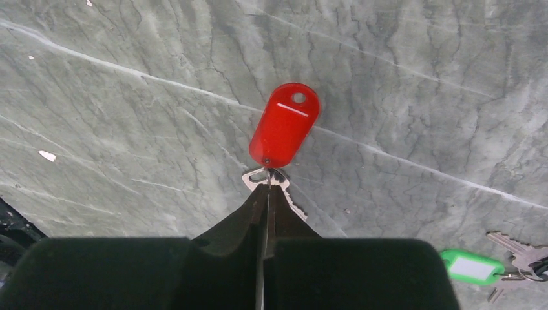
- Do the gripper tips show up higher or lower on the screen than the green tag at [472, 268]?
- Higher
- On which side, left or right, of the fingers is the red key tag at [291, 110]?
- Right
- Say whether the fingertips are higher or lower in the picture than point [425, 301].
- Higher
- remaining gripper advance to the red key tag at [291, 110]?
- About 9 mm
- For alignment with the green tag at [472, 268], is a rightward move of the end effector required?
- Yes
